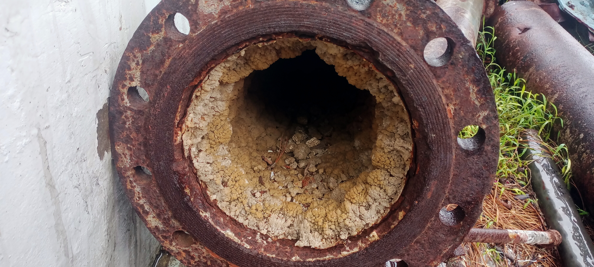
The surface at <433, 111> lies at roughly 0.352 meters from the camera.
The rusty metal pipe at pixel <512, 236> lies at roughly 0.533 meters from the camera.
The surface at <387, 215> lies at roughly 0.403 meters from the camera.
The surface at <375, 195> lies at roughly 0.414 meters from the camera.
